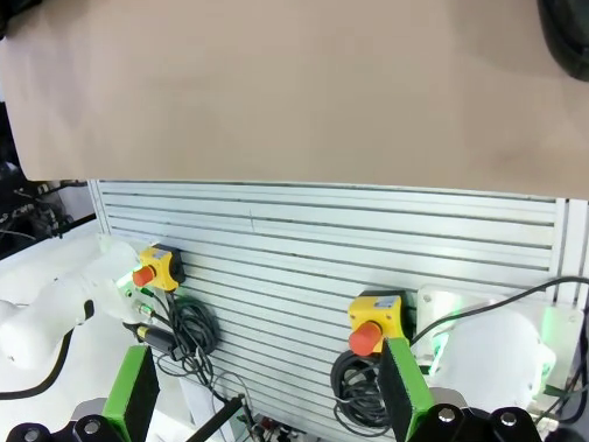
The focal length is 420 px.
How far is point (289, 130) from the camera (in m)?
0.449
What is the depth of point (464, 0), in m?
0.292
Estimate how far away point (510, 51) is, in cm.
28.8
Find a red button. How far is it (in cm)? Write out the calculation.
Position in the image: (363, 339)
Opposite edges: (353, 351), (378, 326)
Apparent size = √((378 − 353)² + (351 − 326)²) = 35 px
Actual size ≈ 4.9 cm
Depth = focal length × actual size ÷ apparent size = 420 × 4.9 ÷ 35 = 58.8 cm
